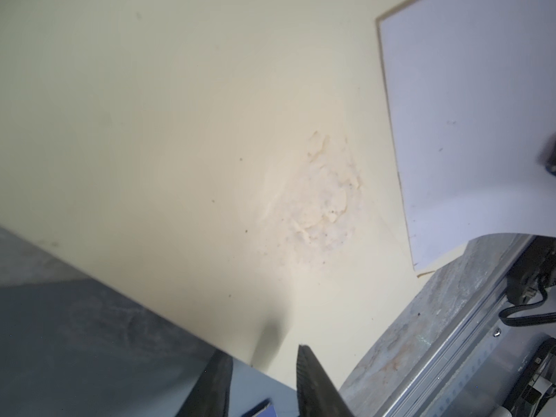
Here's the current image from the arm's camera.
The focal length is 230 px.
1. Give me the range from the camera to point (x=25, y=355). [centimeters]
5.6 centimeters
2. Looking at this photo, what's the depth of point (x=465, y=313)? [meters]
0.210 meters
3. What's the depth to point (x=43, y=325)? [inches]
2.2 inches
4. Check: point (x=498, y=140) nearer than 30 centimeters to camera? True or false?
true
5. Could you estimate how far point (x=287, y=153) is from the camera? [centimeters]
8.1 centimeters
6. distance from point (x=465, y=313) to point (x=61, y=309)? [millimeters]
277 millimeters
